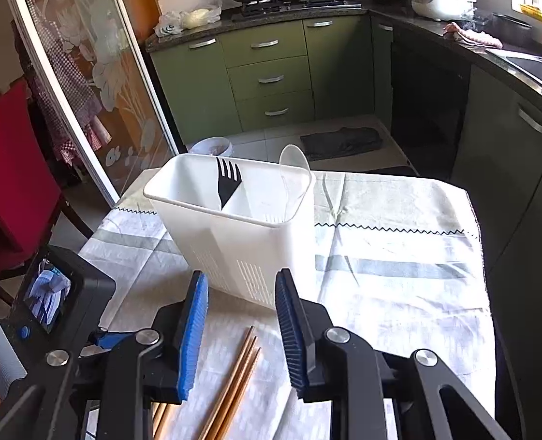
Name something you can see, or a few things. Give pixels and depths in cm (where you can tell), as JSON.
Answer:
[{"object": "black fork", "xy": [228, 183], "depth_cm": 28.0}, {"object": "table", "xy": [395, 258], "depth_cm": 34.6}, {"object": "clear spoon", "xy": [296, 176]}]

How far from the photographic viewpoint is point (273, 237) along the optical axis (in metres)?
0.210

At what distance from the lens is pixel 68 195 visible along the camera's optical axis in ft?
6.227

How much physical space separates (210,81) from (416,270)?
5.243 ft

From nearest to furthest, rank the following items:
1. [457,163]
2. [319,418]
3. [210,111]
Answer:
[319,418] → [457,163] → [210,111]

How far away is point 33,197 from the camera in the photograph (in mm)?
918

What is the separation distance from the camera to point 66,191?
1.937m

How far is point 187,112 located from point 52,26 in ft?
3.640

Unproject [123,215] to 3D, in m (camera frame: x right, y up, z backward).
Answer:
(-0.260, 0.007, -0.483)

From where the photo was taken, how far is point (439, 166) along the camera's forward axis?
1.141 m

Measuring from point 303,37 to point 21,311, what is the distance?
1.701m

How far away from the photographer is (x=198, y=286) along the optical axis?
11.0 cm

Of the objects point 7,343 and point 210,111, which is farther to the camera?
point 210,111

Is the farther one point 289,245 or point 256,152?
point 256,152

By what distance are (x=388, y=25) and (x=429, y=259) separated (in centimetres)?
134.7

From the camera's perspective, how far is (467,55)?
0.700 m

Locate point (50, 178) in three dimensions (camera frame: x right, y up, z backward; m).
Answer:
(-0.979, 0.181, -1.054)

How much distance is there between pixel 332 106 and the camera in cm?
176.9
